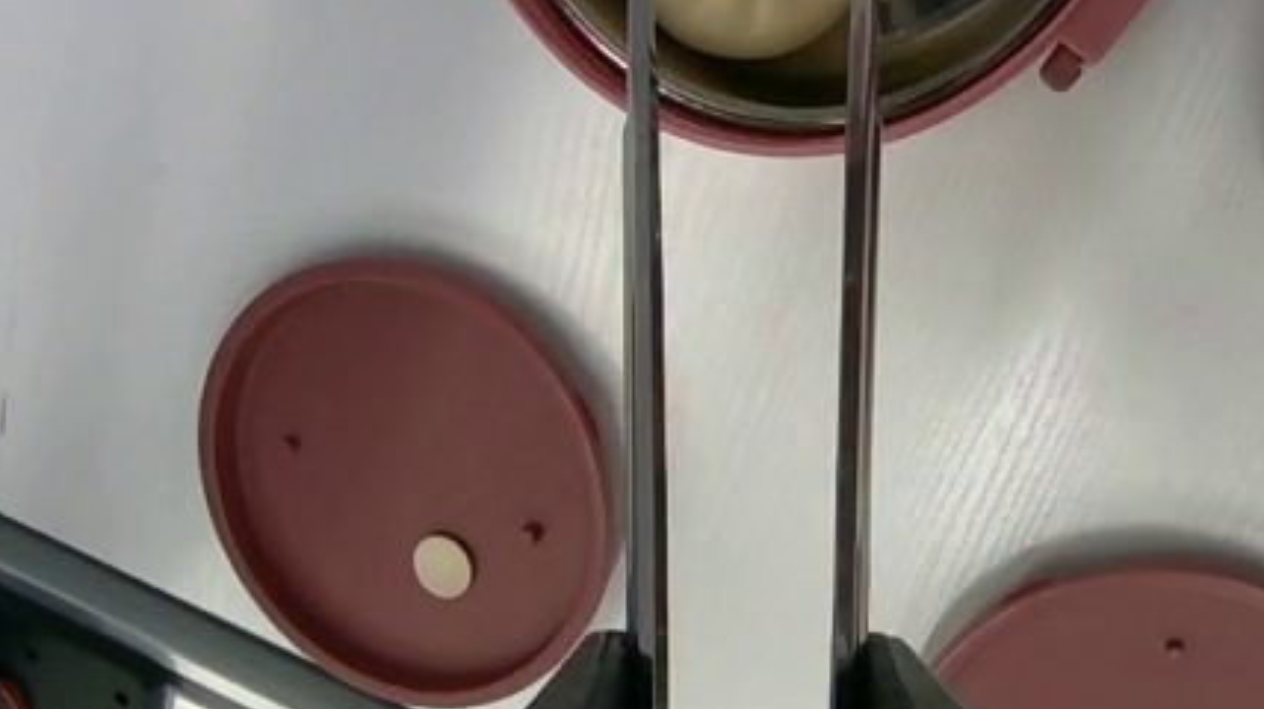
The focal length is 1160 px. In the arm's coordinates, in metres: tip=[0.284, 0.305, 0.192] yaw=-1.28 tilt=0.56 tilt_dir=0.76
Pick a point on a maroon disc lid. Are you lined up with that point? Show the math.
Maroon disc lid: at (400, 447)
Spot straight below the gripper: (937, 339)
Error right in the image ≈ -0.164 m
Error up in the image ≈ -0.042 m
Image right, in the arm's axes = (cos(yaw), sin(yaw)) = (cos(-1.28), sin(-1.28)) = (0.287, -0.958)
Image up, in the arm's axes = (-sin(yaw), cos(yaw)) = (0.958, 0.287)
Move = error right · image right + error up · image up = -0.164 · (0.287, -0.958) + (-0.042) · (0.958, 0.287) = (-0.087, 0.145) m
Target = tip + move = (0.284, 0.305) + (-0.087, 0.145) = (0.197, 0.450) m
Distance to move = √((-0.087)² + 0.145²) = 0.169 m
Lined up (within 0.02 m)? 0.169 ≥ 0.02, so no
